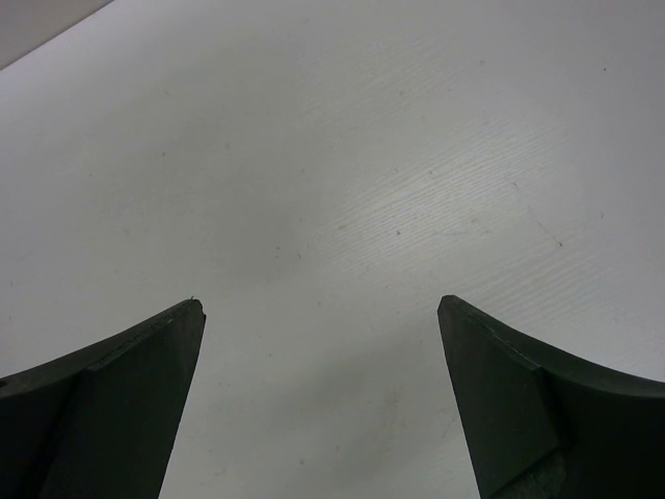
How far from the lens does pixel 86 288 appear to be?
14.67 inches

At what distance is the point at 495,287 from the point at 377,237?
101mm

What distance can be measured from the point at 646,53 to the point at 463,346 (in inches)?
13.33

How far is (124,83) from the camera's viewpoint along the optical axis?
379 millimetres

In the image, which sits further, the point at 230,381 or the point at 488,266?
the point at 230,381

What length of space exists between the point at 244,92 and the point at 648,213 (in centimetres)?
34.2

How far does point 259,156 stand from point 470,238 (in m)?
0.190

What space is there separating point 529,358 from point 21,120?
1.589 feet

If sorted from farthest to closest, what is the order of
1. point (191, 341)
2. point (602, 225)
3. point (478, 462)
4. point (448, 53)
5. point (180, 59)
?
1. point (180, 59)
2. point (448, 53)
3. point (602, 225)
4. point (191, 341)
5. point (478, 462)

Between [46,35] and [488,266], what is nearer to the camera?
[488,266]

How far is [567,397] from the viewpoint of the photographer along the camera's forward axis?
67 millimetres

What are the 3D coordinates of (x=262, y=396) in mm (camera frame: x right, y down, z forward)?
(-60, 121, 344)

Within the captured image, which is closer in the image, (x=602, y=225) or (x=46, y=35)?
(x=602, y=225)

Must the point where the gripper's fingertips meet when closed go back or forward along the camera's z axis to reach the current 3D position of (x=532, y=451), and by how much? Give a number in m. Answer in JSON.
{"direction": "back", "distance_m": 0.070}

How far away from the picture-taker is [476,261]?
32.6 cm

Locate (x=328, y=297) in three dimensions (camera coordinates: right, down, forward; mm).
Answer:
(-5, 37, 341)

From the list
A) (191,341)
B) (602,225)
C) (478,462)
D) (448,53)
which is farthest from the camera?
(448,53)

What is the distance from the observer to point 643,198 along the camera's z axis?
1.020 ft

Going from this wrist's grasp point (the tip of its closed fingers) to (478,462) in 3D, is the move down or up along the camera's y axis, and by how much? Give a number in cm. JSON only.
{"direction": "down", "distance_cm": 3.8}

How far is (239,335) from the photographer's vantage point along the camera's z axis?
350mm

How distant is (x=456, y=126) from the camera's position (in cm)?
33.4

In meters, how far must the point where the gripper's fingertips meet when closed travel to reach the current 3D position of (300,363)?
0.206

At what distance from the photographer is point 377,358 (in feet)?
1.090

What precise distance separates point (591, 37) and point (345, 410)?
1.174ft

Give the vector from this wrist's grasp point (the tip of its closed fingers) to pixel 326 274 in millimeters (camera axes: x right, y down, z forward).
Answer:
(-1, -1, 193)

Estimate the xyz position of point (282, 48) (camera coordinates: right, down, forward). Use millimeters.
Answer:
(-46, -180, 359)

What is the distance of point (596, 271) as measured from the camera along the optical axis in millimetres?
313
